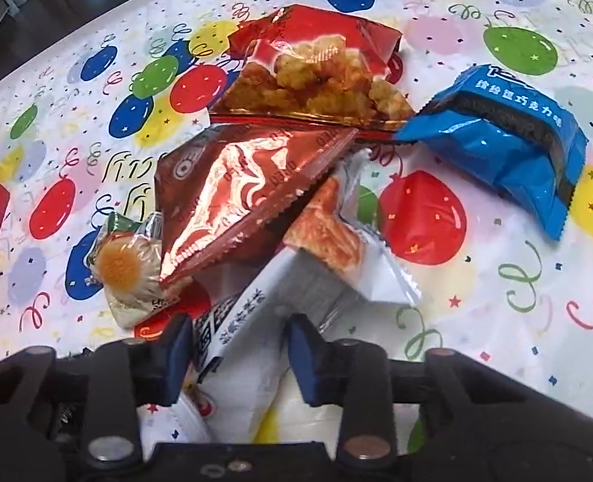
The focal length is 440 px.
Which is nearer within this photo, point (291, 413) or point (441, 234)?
point (291, 413)

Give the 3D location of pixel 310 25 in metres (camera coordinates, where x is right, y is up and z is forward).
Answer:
(0.009, 0.101, 0.189)

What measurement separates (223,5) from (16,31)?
3.736m

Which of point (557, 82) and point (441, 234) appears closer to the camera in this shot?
point (441, 234)

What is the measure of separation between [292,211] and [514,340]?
101 millimetres

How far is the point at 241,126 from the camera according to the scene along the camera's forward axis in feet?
0.558

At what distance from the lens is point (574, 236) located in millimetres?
164

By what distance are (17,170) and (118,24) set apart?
0.663 ft

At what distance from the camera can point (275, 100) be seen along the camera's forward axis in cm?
19.5

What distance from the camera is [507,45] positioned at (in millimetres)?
230

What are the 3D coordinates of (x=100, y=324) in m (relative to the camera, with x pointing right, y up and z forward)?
(-0.103, -0.046, 0.213)

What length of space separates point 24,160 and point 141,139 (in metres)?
0.135

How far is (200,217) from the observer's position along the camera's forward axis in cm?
15.7

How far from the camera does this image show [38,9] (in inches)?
116.16

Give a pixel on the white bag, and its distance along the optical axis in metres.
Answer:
[250, 349], 0.135 metres

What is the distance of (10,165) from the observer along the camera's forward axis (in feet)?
1.070

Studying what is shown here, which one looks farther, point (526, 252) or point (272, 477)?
point (526, 252)

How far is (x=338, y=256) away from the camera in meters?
0.129
